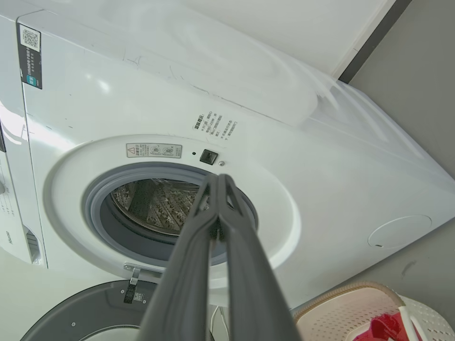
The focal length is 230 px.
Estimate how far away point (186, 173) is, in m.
0.37
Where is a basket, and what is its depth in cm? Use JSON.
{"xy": [333, 318], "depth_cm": 51.3}
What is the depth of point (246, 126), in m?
0.29
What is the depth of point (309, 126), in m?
0.31
